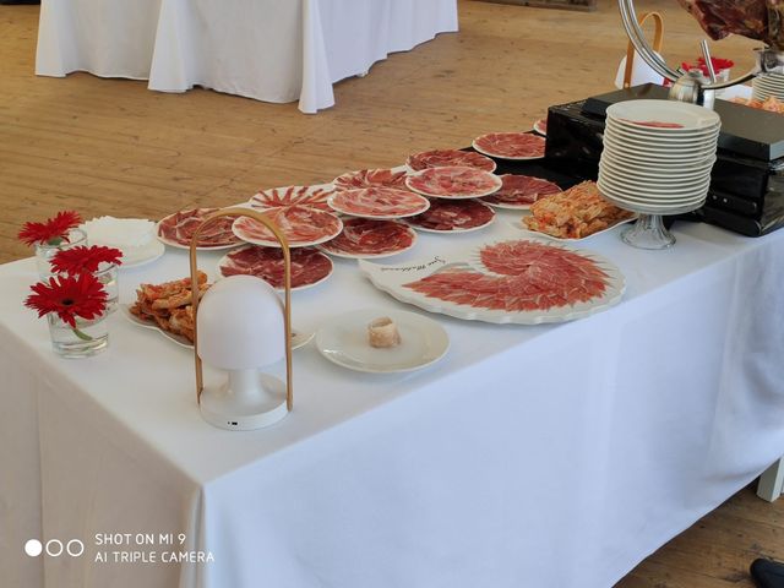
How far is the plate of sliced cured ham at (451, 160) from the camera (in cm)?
186.8
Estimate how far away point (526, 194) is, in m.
1.700
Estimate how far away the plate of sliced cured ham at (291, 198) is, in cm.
163.6
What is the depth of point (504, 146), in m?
1.949
